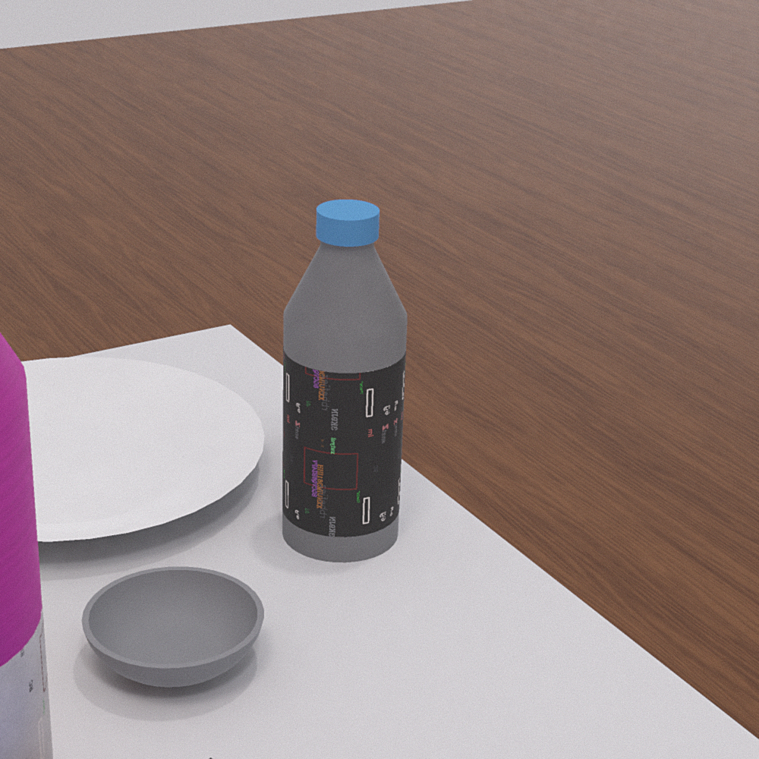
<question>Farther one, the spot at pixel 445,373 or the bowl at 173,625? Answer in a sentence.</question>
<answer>It would be the spot at pixel 445,373.</answer>
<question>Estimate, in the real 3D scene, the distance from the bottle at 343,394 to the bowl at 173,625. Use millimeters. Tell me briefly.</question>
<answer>Close to 135 millimeters.</answer>
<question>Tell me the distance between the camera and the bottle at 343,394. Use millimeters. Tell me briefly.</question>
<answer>Maybe 768 millimeters.</answer>
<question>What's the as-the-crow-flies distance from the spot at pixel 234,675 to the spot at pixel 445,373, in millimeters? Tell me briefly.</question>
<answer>approx 2289 millimeters</answer>
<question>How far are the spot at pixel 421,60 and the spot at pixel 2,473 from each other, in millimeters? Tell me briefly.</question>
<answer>roughly 4820 millimeters</answer>
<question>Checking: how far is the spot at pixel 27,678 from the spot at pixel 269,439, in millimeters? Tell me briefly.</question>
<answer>About 458 millimeters.</answer>
